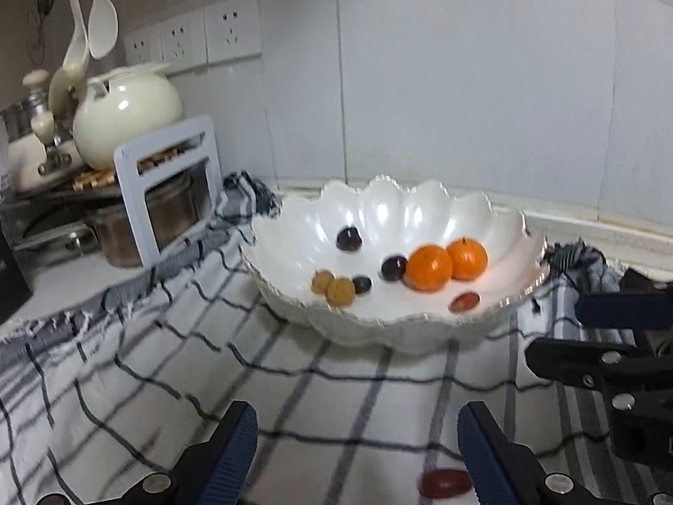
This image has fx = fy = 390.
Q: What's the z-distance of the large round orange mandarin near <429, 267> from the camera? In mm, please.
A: 355 millimeters
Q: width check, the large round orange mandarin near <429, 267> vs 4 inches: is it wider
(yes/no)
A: No
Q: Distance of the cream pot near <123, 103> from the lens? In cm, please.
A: 36 centimeters
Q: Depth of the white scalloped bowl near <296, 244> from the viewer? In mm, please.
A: 409 millimeters
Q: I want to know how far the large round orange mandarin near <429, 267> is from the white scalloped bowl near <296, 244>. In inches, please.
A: 6 inches
